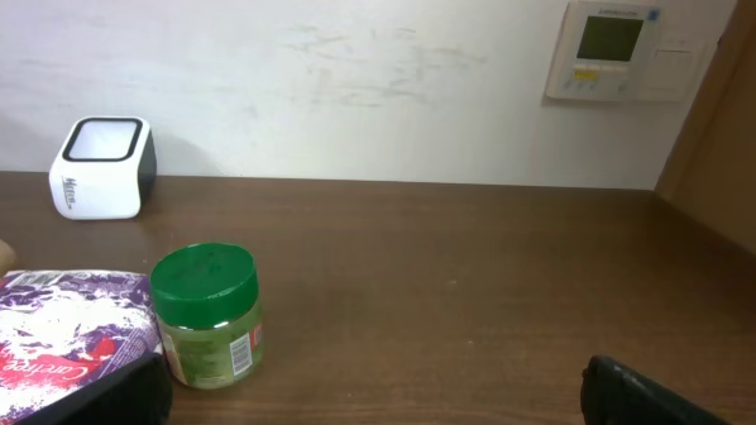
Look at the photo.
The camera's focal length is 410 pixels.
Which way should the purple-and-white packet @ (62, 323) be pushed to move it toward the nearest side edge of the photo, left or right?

left

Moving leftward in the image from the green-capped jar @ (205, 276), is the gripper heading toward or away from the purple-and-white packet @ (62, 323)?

toward

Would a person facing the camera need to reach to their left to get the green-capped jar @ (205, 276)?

no

